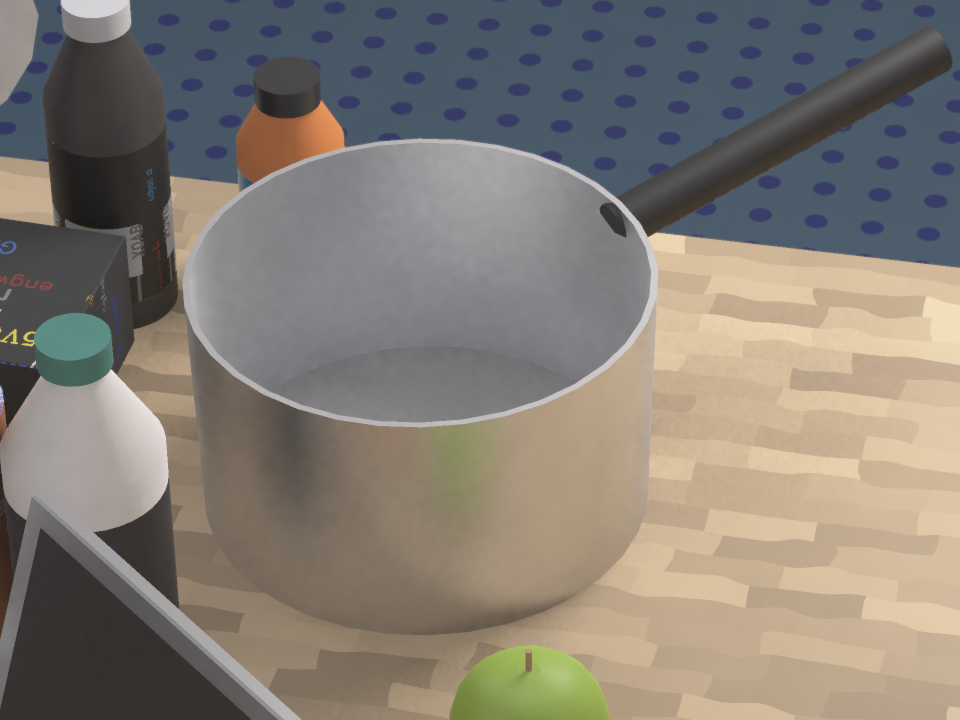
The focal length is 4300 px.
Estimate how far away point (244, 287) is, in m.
1.879
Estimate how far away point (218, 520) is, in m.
1.837
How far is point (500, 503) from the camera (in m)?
1.763
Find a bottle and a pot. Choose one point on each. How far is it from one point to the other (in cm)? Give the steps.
Bottle: pixel (112, 148), depth ≈ 190.5 cm
Pot: pixel (446, 335), depth ≈ 194.5 cm
Offset across the image ≈ 16.9 cm
Depth offset = 194.5 - 190.5 = 4.0 cm
Straight-line distance = √(offset across the image² + depth offset²) = √(16.9² + 4.0²) = 17.4 cm
